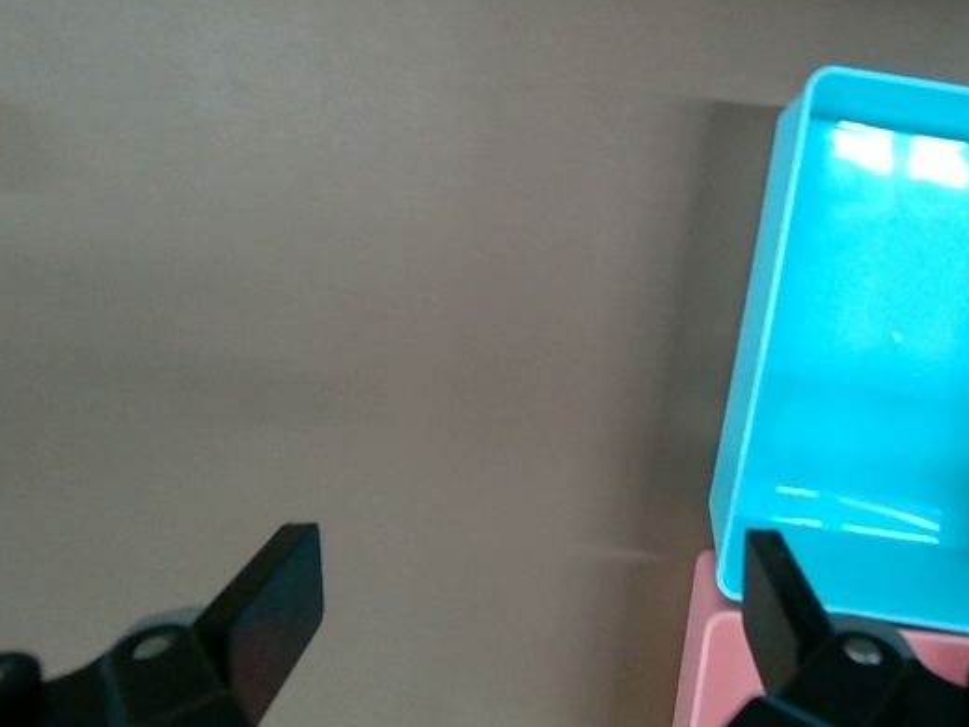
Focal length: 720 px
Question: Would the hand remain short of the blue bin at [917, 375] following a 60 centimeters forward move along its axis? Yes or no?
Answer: no

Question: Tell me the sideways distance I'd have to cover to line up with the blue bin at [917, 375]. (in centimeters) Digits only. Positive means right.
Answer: 25.7

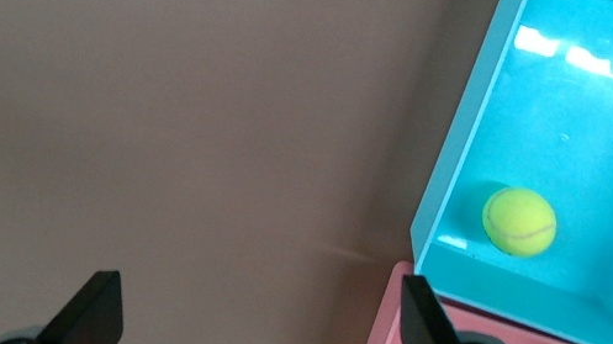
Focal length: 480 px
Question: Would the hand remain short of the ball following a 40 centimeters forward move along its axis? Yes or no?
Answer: no

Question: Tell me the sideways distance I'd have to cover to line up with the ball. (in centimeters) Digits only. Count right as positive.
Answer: 21.9

